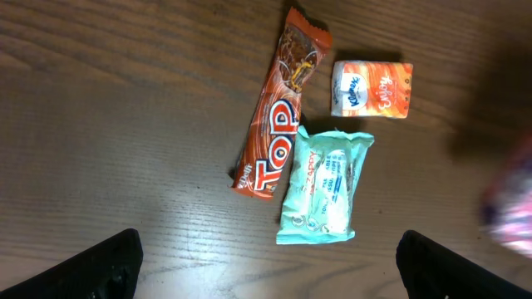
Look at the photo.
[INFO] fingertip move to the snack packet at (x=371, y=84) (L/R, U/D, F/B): 9.6 cm right, 1.8 cm up and 17.8 cm forward
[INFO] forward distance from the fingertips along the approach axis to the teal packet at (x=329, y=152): 15.8 cm
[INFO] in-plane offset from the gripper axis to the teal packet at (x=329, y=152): 5.9 cm right and 4.2 cm down
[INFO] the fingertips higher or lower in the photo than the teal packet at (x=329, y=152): lower
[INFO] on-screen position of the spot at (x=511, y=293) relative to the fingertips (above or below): below
